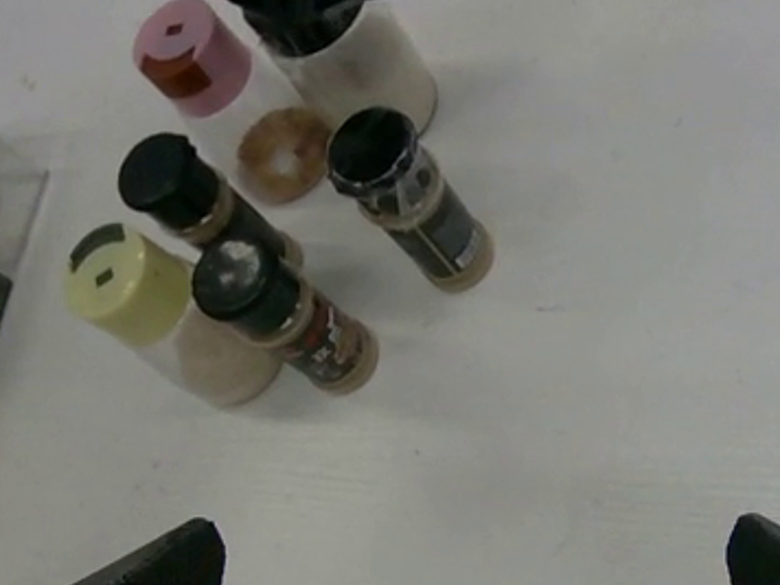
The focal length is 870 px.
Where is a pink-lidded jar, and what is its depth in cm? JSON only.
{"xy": [255, 128], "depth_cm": 44.0}
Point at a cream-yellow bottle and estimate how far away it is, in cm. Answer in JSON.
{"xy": [128, 288], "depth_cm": 36.6}
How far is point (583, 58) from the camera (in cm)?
45.1
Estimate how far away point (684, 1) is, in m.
0.441
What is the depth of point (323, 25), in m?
0.388
